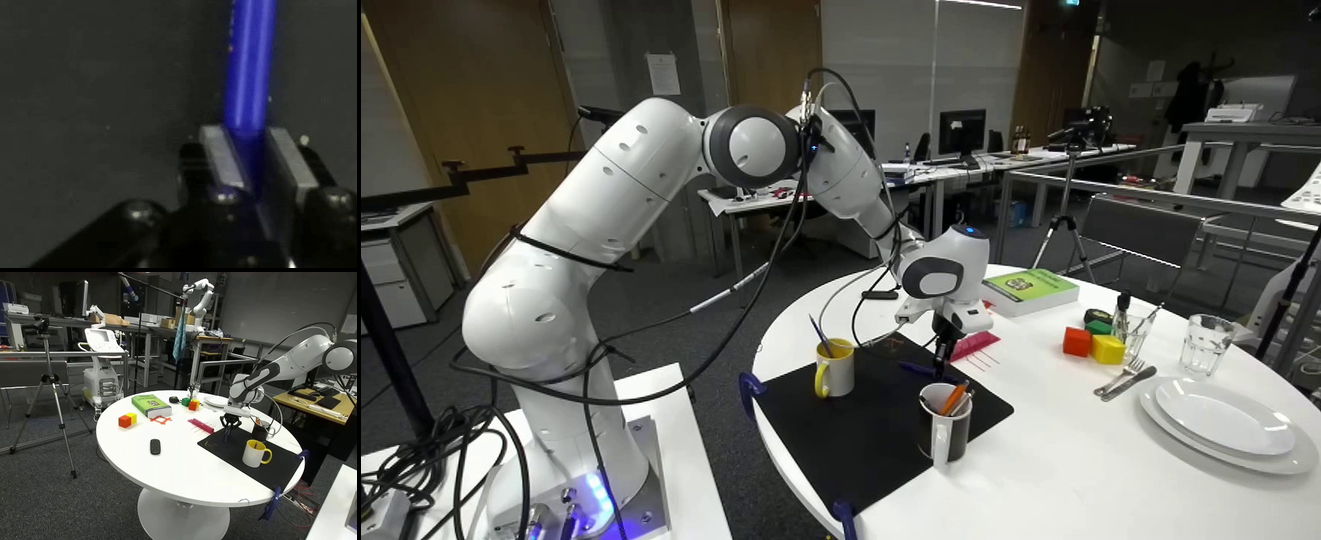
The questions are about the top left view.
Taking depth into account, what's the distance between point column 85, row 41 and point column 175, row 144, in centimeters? 3.9 centimeters
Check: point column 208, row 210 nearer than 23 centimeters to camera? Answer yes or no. yes
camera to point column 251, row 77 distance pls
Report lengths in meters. 0.158 meters
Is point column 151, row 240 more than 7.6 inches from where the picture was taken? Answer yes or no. no
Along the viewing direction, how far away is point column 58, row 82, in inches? 6.3 inches
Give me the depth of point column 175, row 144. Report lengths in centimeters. 17.1 centimeters
